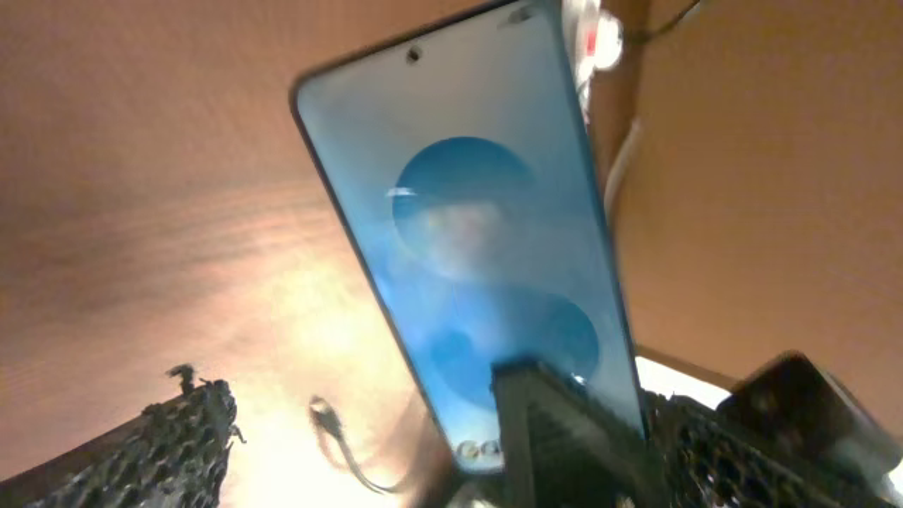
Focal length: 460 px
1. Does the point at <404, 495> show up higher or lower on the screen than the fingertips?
The point at <404, 495> is lower in the shot.
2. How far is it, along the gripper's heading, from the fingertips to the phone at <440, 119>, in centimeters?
Roughly 5.2 cm ahead of the tips.
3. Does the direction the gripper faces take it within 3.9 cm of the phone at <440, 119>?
Nope
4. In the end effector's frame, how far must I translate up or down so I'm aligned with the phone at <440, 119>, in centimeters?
The gripper should go 5.1 cm up.
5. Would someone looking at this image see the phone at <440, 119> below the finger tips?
Nope.
